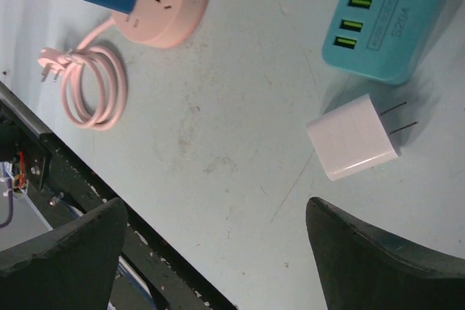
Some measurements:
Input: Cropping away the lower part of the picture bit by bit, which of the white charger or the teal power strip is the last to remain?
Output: the teal power strip
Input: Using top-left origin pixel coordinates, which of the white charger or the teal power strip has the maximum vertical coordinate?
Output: the white charger
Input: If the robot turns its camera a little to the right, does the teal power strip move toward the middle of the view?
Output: yes
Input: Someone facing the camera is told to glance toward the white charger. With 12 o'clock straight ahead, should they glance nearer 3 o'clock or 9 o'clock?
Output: 9 o'clock
